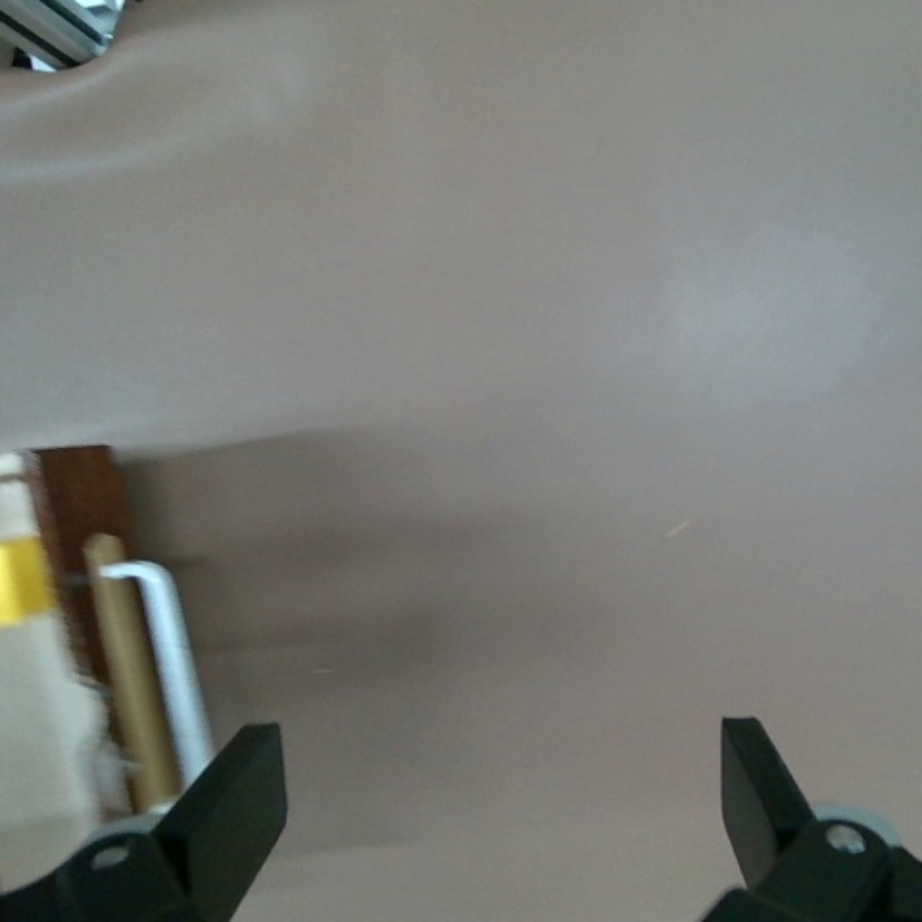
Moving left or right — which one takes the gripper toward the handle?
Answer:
left
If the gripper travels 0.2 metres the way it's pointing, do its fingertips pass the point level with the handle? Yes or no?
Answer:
no
